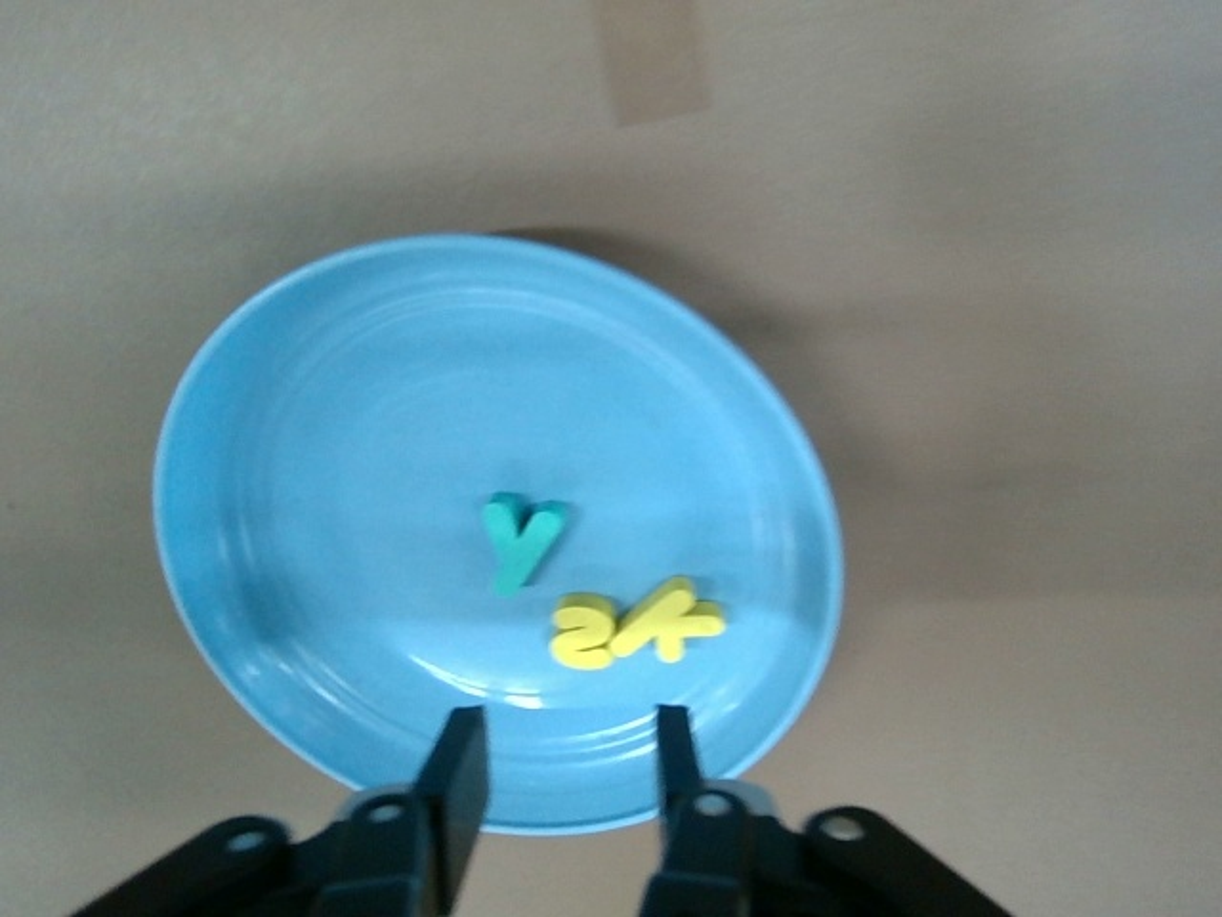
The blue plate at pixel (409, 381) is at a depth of 21 cm.
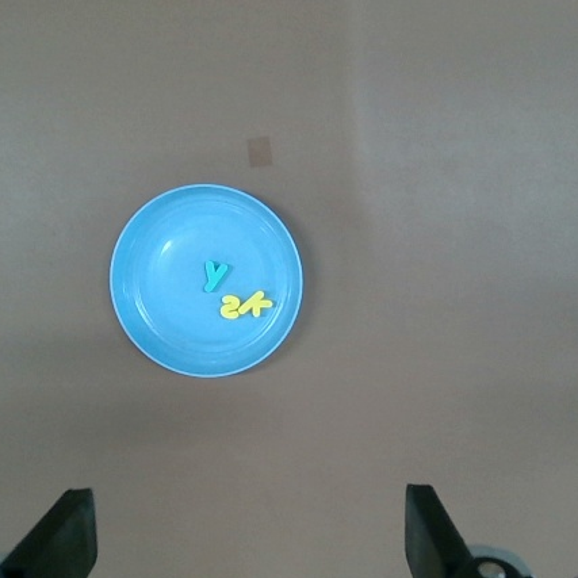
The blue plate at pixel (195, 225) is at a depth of 55 cm.
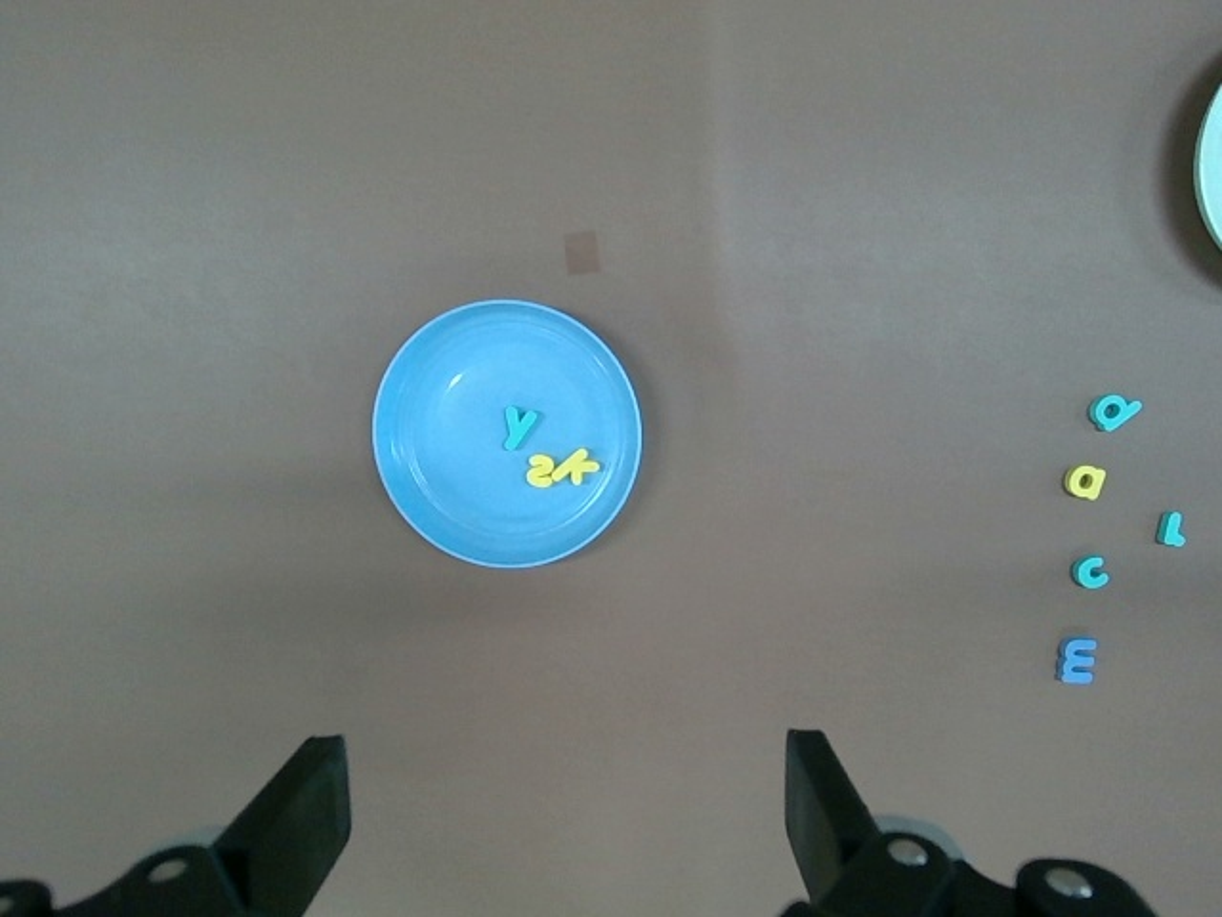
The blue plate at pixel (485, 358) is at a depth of 55 cm.
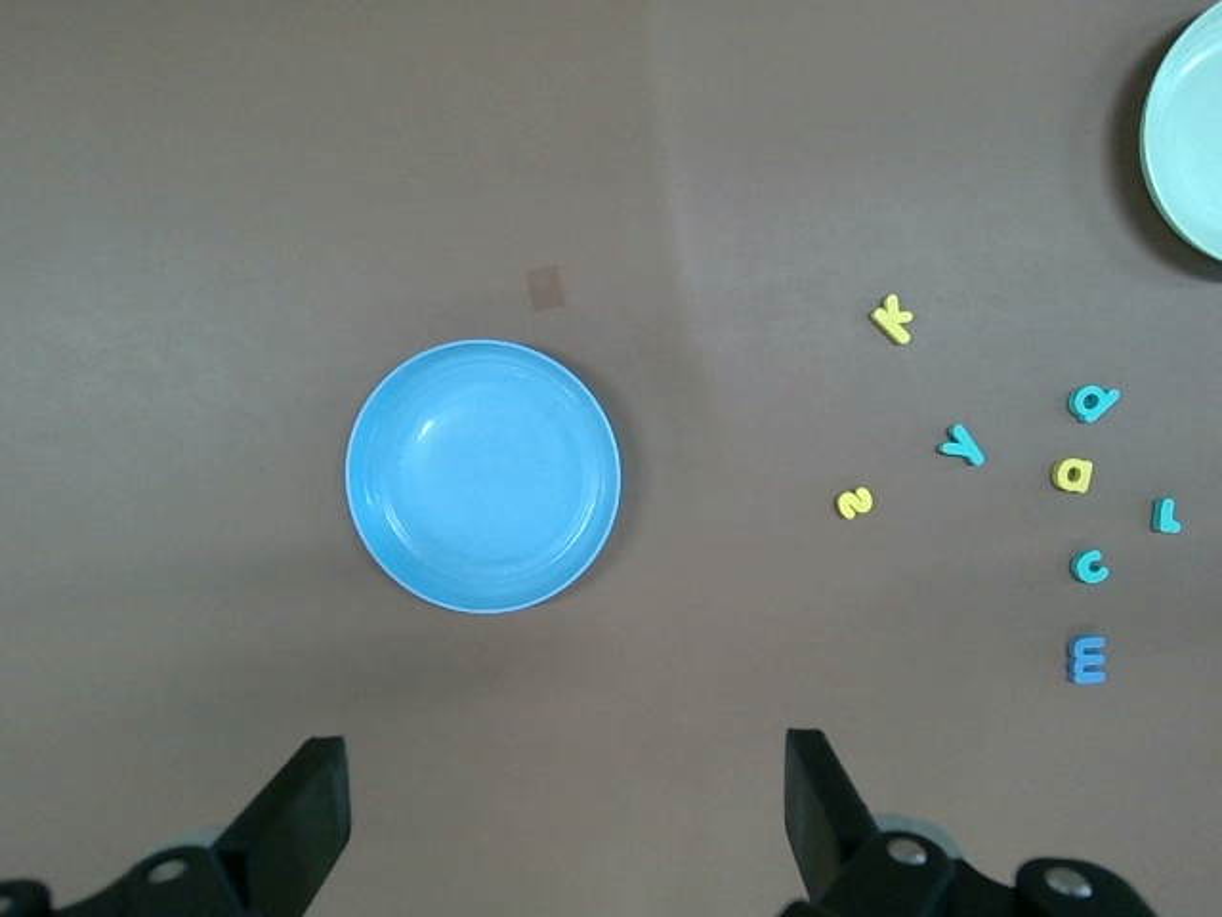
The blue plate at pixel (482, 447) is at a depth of 55 cm.
